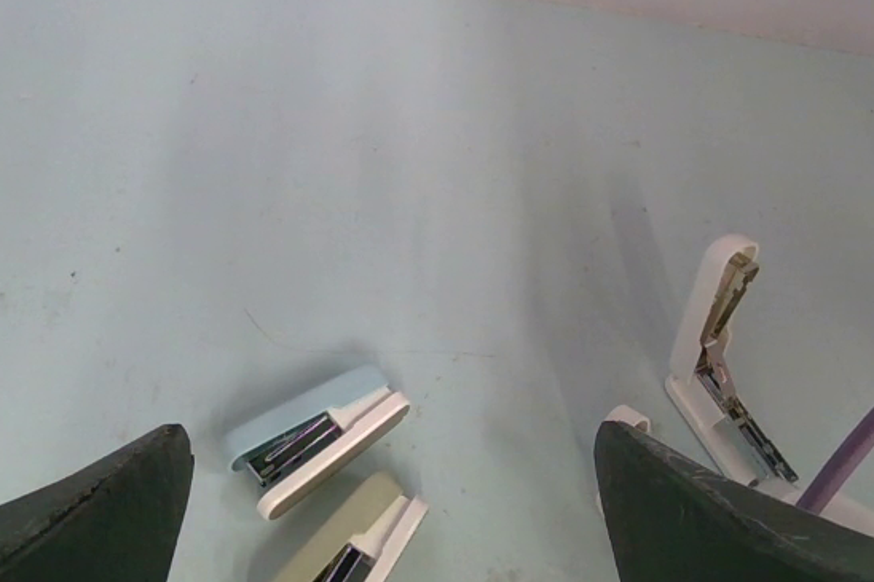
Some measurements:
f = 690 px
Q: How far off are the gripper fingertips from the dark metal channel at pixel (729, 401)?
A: 34.7 cm.
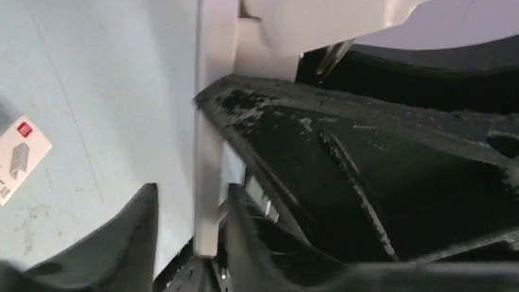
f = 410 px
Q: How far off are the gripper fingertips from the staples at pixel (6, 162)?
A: 15.2 cm.
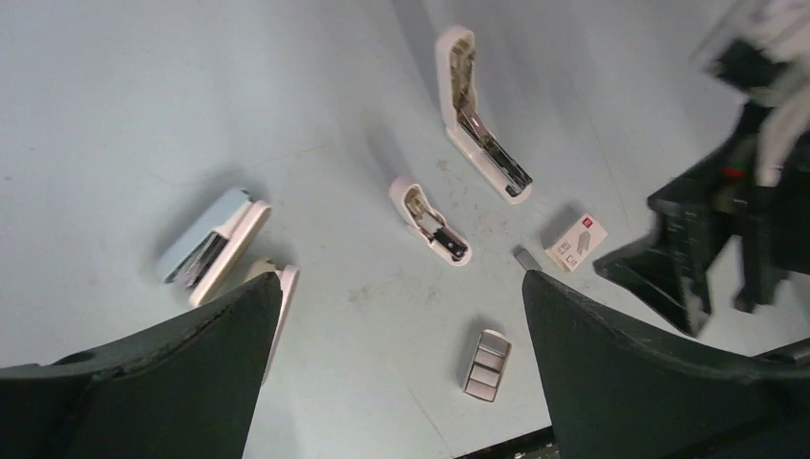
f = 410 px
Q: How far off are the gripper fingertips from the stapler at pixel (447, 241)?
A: 23.1 cm.
